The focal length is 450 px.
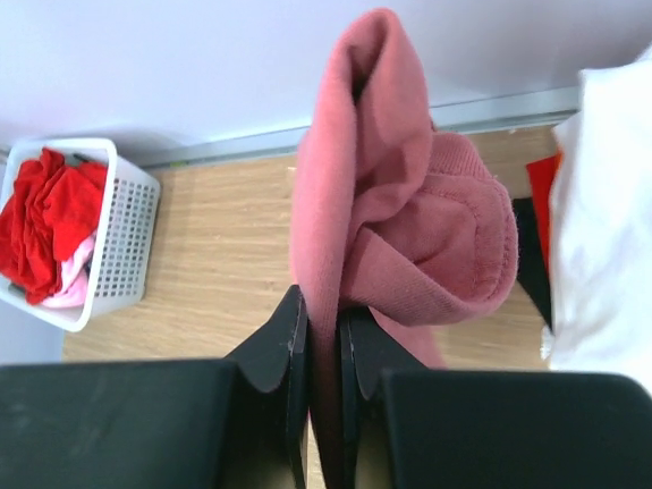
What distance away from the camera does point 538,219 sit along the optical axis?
1.137 ft

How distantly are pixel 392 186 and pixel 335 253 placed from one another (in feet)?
0.106

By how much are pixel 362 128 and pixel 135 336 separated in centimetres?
67.5

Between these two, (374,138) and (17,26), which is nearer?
(374,138)

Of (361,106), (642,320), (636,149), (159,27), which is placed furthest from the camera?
(159,27)

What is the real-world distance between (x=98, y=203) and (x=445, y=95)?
490 mm

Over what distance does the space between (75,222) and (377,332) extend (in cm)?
64.7

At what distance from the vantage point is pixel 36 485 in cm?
3.0

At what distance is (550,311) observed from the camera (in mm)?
361

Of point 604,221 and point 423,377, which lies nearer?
point 423,377

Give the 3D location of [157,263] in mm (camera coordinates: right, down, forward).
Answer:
(-256, 29, 676)

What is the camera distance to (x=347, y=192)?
103mm

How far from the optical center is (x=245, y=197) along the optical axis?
584 mm

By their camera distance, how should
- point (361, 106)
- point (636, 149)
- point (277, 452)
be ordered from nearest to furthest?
point (277, 452), point (361, 106), point (636, 149)

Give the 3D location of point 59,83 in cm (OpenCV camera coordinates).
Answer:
(-27.7, -16.7, 46.0)

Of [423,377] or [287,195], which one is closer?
[423,377]

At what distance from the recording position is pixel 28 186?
0.688 metres

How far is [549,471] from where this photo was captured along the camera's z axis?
0.030 metres

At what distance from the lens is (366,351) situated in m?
0.086

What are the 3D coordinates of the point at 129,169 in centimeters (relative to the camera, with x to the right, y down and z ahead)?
(-27.2, -10.4, 61.6)

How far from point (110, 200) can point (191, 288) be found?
15.8cm

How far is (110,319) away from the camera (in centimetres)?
73.3

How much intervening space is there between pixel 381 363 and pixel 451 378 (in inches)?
1.86
